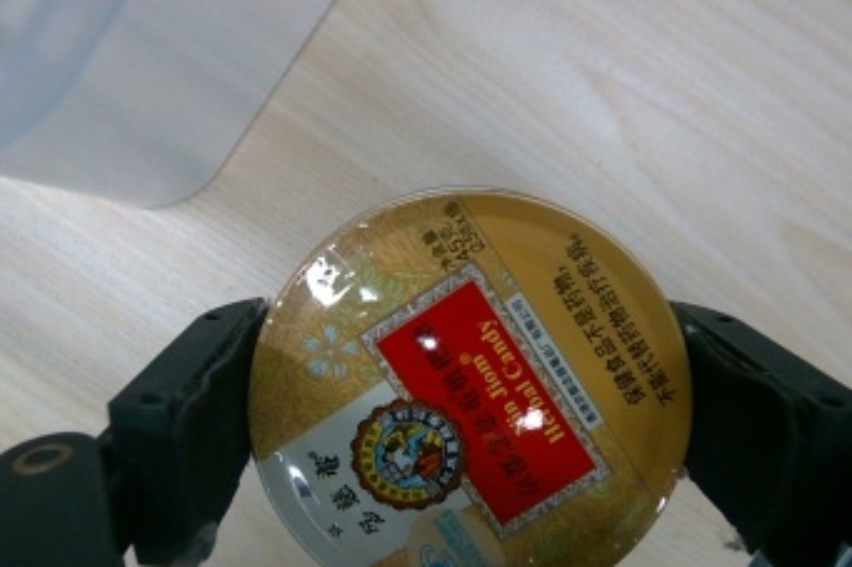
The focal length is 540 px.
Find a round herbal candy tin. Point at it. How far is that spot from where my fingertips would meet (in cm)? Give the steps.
Where the fingertips would meet: at (456, 341), depth ≈ 11.2 cm
Round herbal candy tin: at (470, 383), depth ≈ 7.3 cm
Forward = object depth - fingertip depth = 7.3 - 11.2 = -3.9 cm
Right of the fingertips ≈ -0.1 cm
Down from the fingertips ≈ 0.3 cm
Total distance = √(forward² + right² + down²) = √((-3.9)² + (-0.1)² + 0.3²) = 3.9 cm
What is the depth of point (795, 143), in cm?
18.5
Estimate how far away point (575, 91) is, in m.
0.18
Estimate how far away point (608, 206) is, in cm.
18.4
